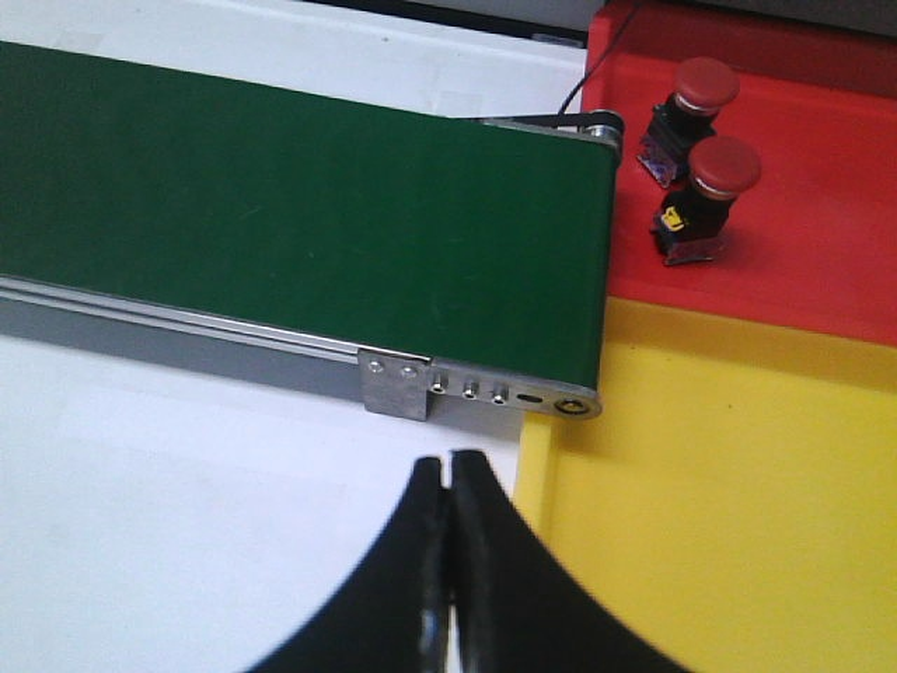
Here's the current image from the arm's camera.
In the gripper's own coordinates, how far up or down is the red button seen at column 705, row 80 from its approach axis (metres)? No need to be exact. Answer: up by 0.06 m
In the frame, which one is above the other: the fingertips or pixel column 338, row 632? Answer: the fingertips
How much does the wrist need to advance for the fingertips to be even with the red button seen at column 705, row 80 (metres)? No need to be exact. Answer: about 0.33 m
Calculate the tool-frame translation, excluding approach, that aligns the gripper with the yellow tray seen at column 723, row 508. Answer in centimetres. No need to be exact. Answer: right by 14 cm / down by 14 cm
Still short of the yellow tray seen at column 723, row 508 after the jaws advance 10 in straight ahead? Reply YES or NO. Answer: NO
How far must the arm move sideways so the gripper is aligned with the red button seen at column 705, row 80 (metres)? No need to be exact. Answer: right by 0.15 m
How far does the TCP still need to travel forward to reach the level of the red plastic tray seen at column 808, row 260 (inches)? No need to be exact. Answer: about 13 in
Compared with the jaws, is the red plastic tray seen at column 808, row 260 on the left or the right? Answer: right
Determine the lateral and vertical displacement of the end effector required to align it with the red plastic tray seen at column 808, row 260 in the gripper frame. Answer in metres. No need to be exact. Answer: right by 0.22 m / down by 0.05 m
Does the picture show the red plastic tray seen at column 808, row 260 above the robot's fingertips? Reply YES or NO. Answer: YES
